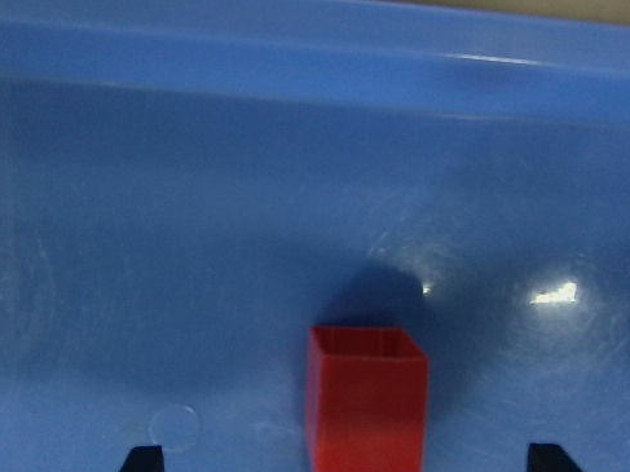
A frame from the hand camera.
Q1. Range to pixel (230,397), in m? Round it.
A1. The distance from the camera to pixel (230,397) is 0.20 m.

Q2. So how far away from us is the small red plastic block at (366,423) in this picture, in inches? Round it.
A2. From where the picture was taken, the small red plastic block at (366,423) is about 7 in away.

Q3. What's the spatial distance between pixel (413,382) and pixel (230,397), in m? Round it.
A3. The segment joining pixel (413,382) and pixel (230,397) has a length of 0.06 m.

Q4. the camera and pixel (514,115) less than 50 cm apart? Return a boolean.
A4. True

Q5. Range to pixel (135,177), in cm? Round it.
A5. The distance between the lens and pixel (135,177) is 18 cm.

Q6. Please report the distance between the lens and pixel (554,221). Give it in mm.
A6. Pixel (554,221) is at a depth of 202 mm.

